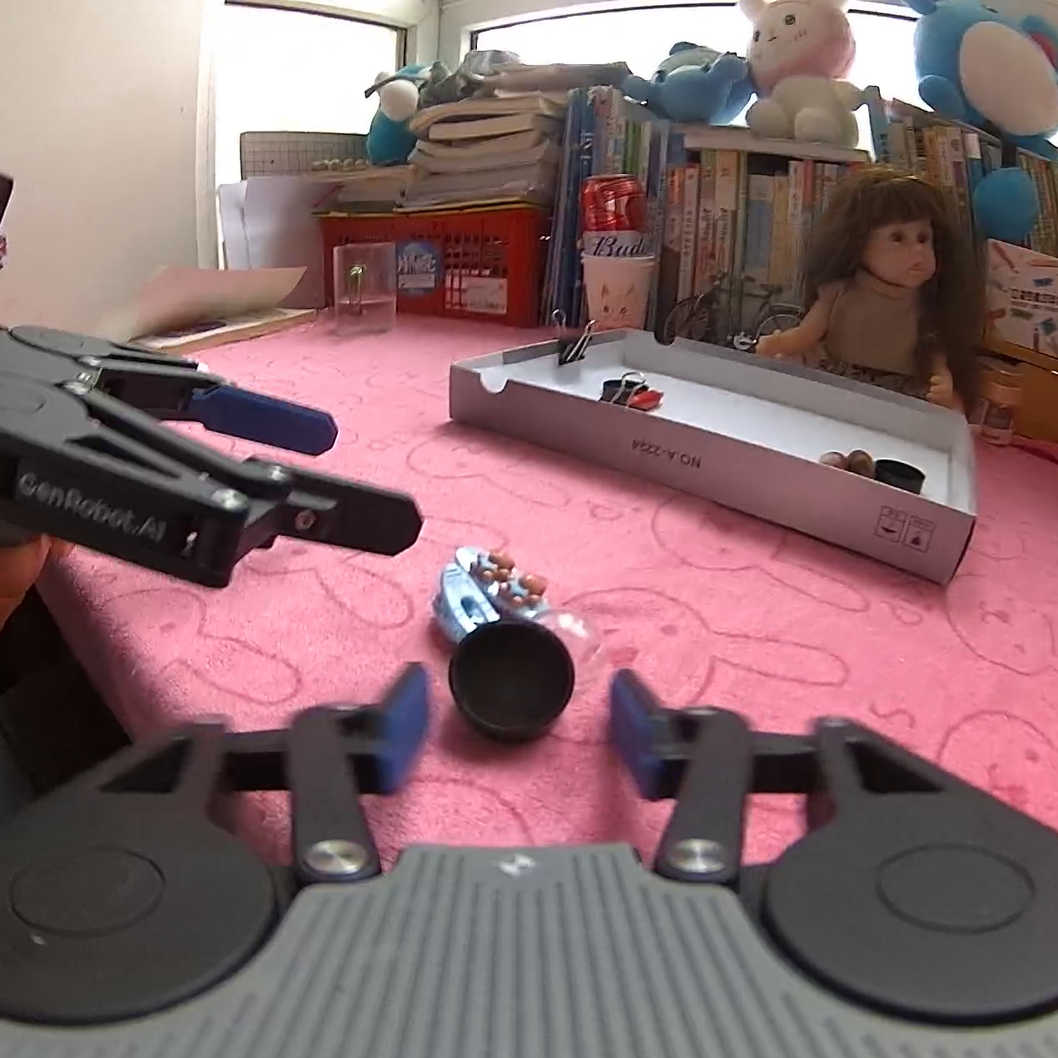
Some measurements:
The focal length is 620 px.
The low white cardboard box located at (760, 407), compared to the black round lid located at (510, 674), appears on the right side in the image.
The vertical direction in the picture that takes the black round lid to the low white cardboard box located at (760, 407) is up.
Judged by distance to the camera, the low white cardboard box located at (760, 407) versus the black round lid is farther.
